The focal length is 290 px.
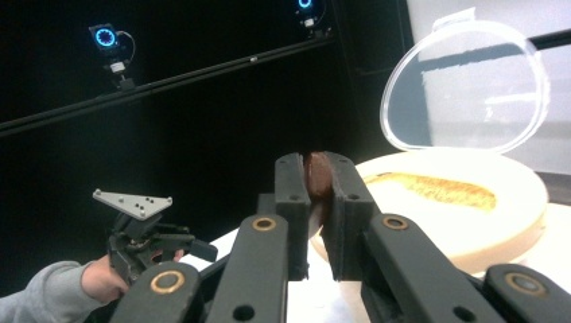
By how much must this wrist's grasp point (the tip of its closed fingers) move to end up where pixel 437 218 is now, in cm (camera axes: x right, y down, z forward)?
(13.1, 4.7, 15.5)

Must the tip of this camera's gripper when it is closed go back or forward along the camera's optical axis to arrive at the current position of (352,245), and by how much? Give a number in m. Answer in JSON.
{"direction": "back", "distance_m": 0.033}

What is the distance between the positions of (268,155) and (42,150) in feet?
2.74

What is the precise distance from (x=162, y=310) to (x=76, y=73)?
3.867 ft

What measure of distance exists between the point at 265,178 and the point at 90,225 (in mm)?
718

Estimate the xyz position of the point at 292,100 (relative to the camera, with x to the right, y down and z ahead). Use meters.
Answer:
(0.038, -0.292, 1.406)

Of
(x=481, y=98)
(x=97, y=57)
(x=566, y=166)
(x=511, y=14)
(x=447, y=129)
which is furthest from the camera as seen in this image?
(x=566, y=166)

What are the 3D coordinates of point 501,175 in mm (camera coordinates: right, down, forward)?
(186, 13, 249)

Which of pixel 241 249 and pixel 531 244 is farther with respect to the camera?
pixel 531 244

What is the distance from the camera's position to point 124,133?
1055mm

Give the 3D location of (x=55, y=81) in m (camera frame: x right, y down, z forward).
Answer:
(-0.741, -0.258, 0.939)

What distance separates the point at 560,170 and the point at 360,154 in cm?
99.6

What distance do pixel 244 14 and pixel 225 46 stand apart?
16.8cm

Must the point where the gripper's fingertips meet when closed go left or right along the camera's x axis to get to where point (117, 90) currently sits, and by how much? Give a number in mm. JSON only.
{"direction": "left", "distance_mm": 598}

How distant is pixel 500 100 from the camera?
25.7 centimetres

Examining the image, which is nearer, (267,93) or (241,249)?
(241,249)

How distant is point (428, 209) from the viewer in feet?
0.94

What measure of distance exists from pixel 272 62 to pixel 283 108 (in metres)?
0.21

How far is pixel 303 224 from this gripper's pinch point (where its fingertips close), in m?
0.03

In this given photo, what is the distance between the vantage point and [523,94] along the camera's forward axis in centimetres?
24.0

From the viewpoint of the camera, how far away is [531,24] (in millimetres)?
1211

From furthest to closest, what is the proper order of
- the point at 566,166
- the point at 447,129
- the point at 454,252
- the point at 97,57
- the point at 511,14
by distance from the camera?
the point at 566,166 → the point at 511,14 → the point at 97,57 → the point at 447,129 → the point at 454,252

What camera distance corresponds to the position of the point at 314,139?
4.938 feet

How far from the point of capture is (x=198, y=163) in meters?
1.21

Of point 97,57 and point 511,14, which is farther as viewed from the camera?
point 511,14

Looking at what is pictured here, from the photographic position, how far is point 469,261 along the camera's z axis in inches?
7.26

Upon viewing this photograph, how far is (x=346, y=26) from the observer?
1.46 m
